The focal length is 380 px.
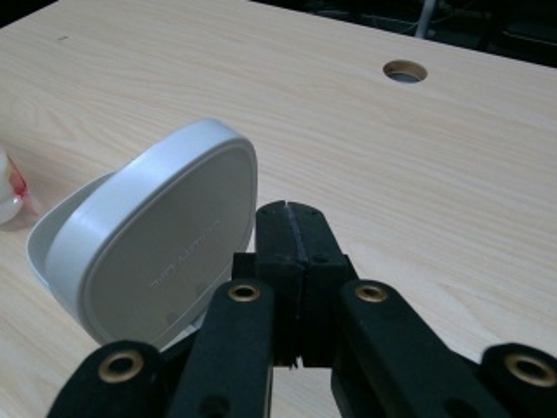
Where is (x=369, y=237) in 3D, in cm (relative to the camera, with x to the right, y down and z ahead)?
(7.0, 2.2, 29.9)

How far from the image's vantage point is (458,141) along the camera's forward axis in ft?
1.213

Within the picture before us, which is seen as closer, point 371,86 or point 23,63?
point 371,86

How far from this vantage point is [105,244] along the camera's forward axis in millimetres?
97

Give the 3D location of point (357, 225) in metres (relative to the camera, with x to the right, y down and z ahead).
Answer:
(0.063, 0.013, 0.307)

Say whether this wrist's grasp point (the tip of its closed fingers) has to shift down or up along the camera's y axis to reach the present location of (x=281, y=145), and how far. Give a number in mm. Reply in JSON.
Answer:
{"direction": "up", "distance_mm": 68}

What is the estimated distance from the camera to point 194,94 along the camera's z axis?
41.7 cm

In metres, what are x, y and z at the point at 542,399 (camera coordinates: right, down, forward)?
(0.035, 0.025, 0.053)

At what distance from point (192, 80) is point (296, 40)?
15.3 cm

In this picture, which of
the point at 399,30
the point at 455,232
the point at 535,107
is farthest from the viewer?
the point at 399,30

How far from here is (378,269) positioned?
0.282m

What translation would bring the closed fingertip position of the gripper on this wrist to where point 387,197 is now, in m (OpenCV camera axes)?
(0.090, -0.016, 0.213)

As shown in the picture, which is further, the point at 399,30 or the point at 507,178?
the point at 399,30

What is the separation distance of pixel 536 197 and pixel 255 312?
1.120ft

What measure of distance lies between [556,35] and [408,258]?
924 mm

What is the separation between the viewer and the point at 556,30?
916 mm

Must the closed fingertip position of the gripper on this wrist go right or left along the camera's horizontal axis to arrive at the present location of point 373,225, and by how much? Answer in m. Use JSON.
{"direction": "right", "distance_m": 0.074}

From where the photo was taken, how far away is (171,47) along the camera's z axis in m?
0.483

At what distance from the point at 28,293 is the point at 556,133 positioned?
482 mm

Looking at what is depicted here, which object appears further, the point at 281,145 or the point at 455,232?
the point at 281,145

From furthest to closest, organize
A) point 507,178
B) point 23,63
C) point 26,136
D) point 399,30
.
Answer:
point 399,30 → point 23,63 → point 26,136 → point 507,178

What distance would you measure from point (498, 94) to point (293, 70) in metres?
0.223

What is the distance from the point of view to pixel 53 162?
13.75 inches

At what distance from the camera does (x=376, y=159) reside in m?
0.354

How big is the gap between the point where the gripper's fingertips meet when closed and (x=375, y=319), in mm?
51

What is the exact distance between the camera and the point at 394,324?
6.4 centimetres

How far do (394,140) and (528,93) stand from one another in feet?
0.565
